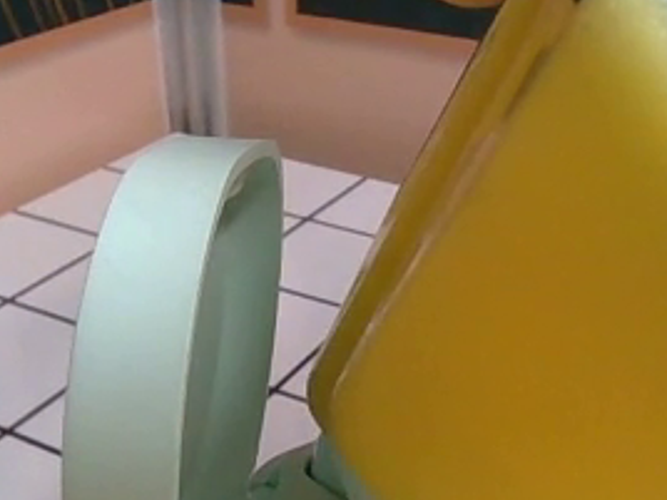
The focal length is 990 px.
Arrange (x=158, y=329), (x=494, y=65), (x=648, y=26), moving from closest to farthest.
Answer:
1. (x=648, y=26)
2. (x=158, y=329)
3. (x=494, y=65)

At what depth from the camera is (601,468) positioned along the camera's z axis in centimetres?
5.9

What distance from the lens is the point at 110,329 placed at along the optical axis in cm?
7.7

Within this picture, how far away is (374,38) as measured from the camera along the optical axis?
0.838 m

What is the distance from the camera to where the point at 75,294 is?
647mm

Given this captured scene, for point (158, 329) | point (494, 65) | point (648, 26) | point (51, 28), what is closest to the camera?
point (648, 26)

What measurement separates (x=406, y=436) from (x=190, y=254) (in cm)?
2.4

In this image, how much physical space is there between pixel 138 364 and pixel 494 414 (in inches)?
1.16

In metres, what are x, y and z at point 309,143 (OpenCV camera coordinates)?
(-0.020, -0.095, 0.909)

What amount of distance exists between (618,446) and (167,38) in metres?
0.883

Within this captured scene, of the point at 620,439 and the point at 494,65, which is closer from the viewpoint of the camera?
the point at 620,439

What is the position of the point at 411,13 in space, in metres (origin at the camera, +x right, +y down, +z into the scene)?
(0.065, -0.190, 0.814)

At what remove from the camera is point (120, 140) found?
88.3 cm

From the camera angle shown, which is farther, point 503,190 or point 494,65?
point 494,65

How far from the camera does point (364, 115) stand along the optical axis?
34.28 inches

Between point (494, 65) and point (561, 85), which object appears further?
point (494, 65)

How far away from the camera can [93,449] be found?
7.8 centimetres

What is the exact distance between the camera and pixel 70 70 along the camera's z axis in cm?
81.4

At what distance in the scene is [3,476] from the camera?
487 mm

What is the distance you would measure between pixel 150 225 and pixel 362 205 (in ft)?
2.281

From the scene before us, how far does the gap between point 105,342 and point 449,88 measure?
0.765m

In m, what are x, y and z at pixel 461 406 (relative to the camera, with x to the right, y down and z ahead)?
(0.008, 0.010, 0.063)
